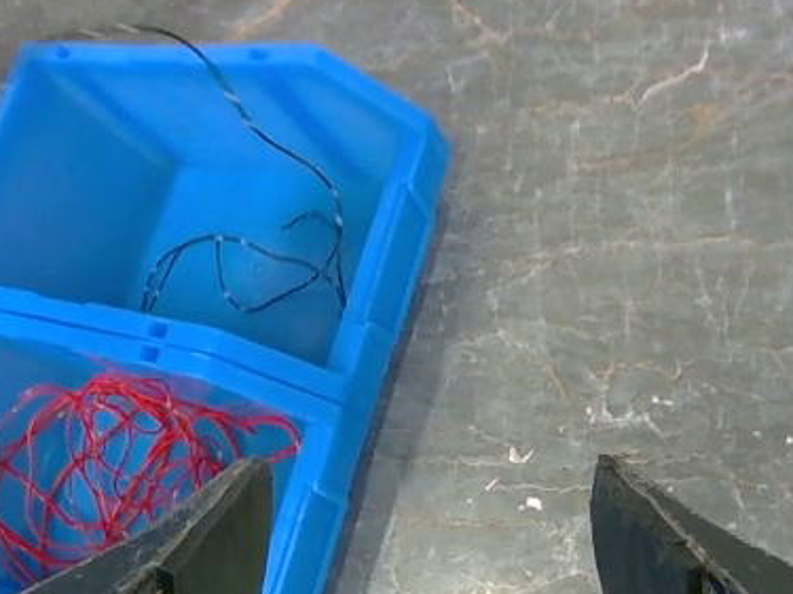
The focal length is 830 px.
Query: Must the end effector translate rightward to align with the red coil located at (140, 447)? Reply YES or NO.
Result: NO
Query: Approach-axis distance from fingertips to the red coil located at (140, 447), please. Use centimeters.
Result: 19.7
